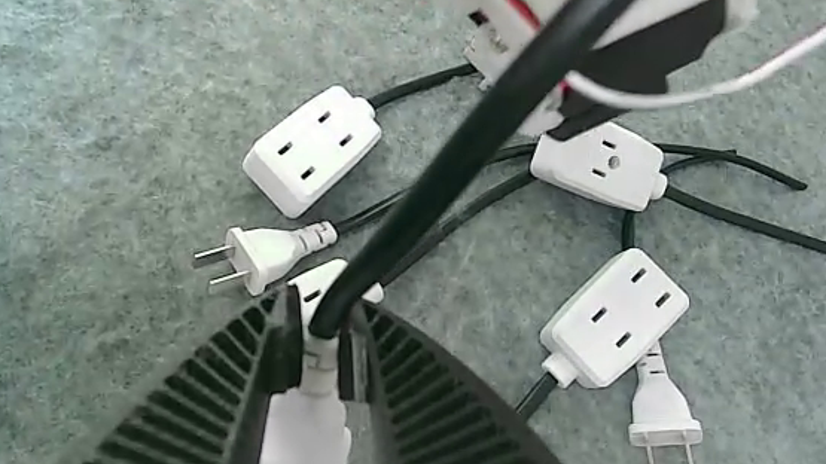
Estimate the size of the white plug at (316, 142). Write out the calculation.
Real span ≈ 5.3 cm
Edge pixels: (263, 191), (365, 99)
Span in pixels = √((365 − 263)² + (191 − 99)²) = 137 px
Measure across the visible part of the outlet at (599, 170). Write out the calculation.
Real span ≈ 3.1 cm
Edge pixels: (589, 198), (617, 125)
Span in pixels = √((617 − 589)² + (198 − 125)²) = 78 px
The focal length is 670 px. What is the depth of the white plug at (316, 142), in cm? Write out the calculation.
Depth = focal length × real span ÷ span in pixels = 670 × 5.3 ÷ 137 = 25.9 cm
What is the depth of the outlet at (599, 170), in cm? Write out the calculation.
Depth = focal length × real span ÷ span in pixels = 670 × 3.1 ÷ 78 = 26.6 cm
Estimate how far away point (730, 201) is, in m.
0.301
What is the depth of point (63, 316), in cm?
22.3
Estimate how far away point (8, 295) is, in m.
0.221
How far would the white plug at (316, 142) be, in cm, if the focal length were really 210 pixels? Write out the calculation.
Depth = focal length × real span ÷ span in pixels = 210 × 5.3 ÷ 137 = 8.1 cm
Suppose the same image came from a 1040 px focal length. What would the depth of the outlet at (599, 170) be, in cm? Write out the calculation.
Depth = focal length × real span ÷ span in pixels = 1040 × 3.1 ÷ 78 = 41.3 cm
